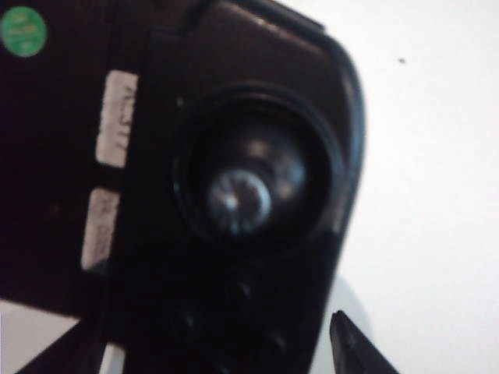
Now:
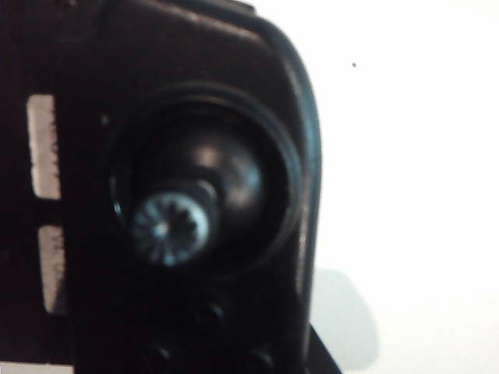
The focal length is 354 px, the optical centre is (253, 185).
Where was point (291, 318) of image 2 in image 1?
moved
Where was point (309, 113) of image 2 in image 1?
moved
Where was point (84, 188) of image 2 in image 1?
[152, 161]
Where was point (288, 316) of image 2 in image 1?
moved
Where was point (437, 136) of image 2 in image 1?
[470, 141]
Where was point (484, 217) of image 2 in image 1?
out of view
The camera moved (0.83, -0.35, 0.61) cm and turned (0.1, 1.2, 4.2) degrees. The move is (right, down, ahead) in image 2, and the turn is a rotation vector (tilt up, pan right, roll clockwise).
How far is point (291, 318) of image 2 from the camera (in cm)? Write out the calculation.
In image 1: it moved, so can't triangulate
Depth by eye ≈ 6.6 cm
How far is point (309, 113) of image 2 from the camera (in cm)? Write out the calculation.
In image 1: it moved, so can't triangulate
Depth by eye ≈ 6.2 cm
